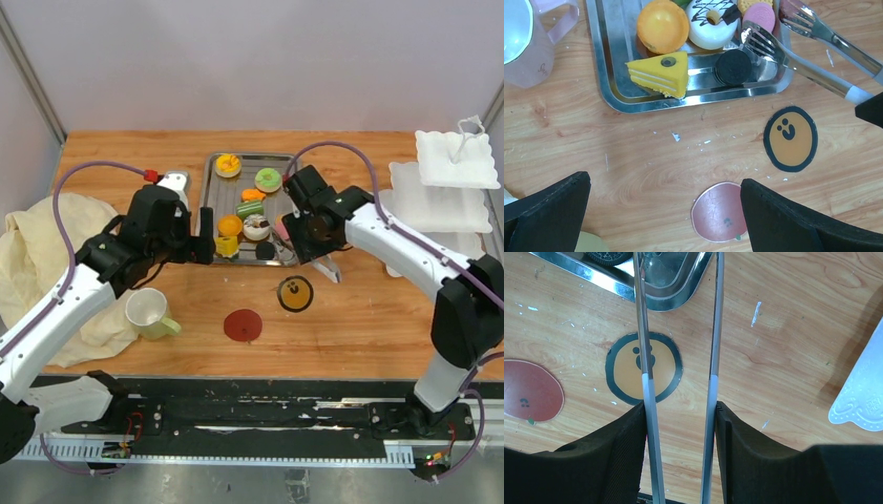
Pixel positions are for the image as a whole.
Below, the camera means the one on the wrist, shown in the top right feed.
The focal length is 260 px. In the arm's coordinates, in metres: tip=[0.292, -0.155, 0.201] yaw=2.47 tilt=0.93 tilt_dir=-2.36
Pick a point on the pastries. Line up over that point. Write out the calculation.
Pastries: pixel (662, 24)
Spot straight below the gripper: (643, 169)
Offset right in the picture ≈ 0.016 m
Offset up in the picture ≈ 0.171 m
Picture right, in the arm's axes = (cos(yaw), sin(yaw)) = (cos(2.47), sin(2.47)) = (-0.783, 0.622)
Picture up, in the arm's axes = (-sin(yaw), cos(yaw)) = (-0.622, -0.783)
Move = offset right × picture right + offset up × picture up = 0.016 × (-0.783, 0.622) + 0.171 × (-0.622, -0.783) = (-0.119, -0.124) m
New position = tip + move = (0.292, -0.155) + (-0.119, -0.124) = (0.173, -0.279) m
Length of the move = √((-0.119)² + (-0.124)²) = 0.172 m
Lined up before moving (within 0.02 m)? 0.172 ≥ 0.02, so no
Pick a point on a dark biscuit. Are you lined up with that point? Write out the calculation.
Dark biscuit: pixel (734, 66)
Spot straight below the gripper: (643, 169)
Offset right in the picture ≈ 0.114 m
Offset up in the picture ≈ 0.135 m
Picture right, in the arm's axes = (cos(yaw), sin(yaw)) = (cos(2.47), sin(2.47)) = (-0.783, 0.622)
Picture up, in the arm's axes = (-sin(yaw), cos(yaw)) = (-0.622, -0.783)
Move = offset right × picture right + offset up × picture up = 0.114 × (-0.783, 0.622) + 0.135 × (-0.622, -0.783) = (-0.173, -0.035) m
New position = tip + move = (0.292, -0.155) + (-0.173, -0.035) = (0.119, -0.190) m
Length of the move = √((-0.173)² + (-0.035)²) = 0.177 m
Lined up (within 0.02 m)? 0.177 ≥ 0.02, so no
